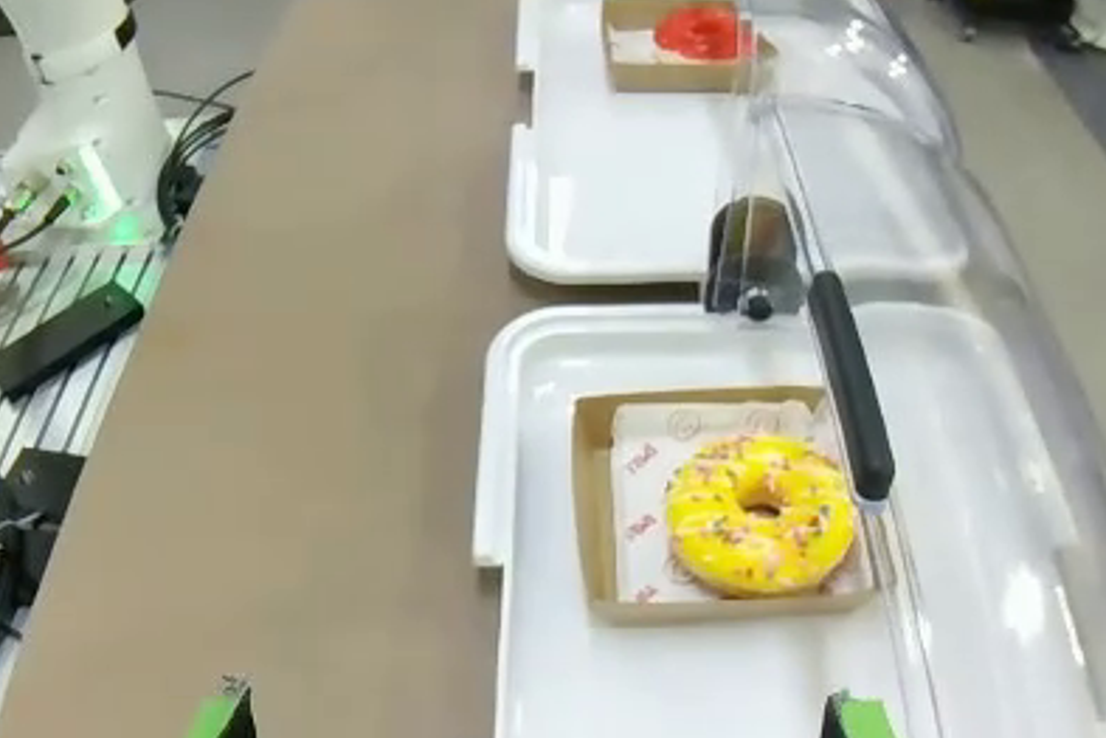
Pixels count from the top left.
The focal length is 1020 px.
<question>I want a half-size crop that includes the yellow donut. Which half do I discard, right or left?</question>
<answer>Left</answer>
<question>If the image centre were the origin and the x-axis pointed right, would the yellow donut's x value be negative or positive?</question>
<answer>Positive</answer>
